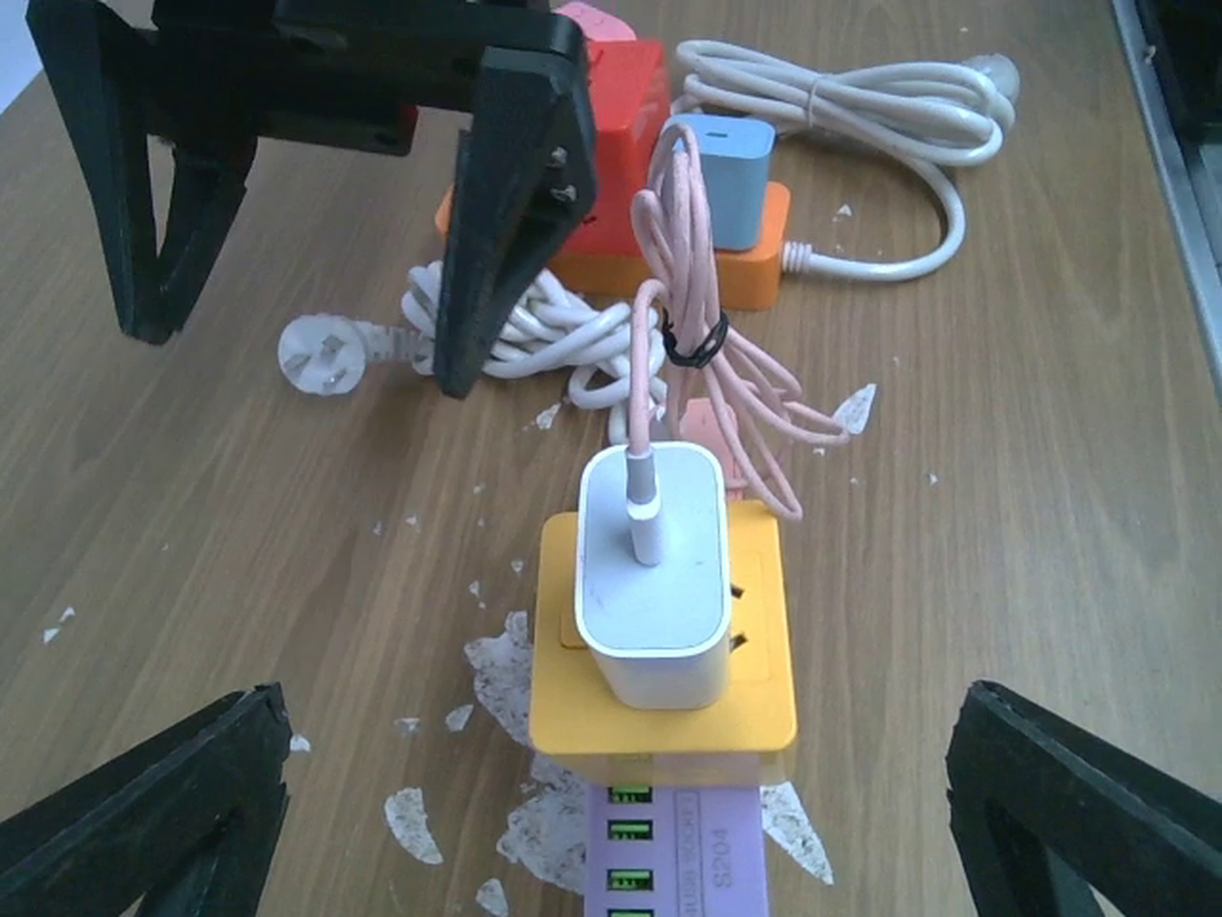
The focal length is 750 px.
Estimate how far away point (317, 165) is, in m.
0.433
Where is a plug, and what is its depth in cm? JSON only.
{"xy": [652, 621], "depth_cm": 12.9}
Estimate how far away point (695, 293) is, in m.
0.151
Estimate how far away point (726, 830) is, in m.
0.203
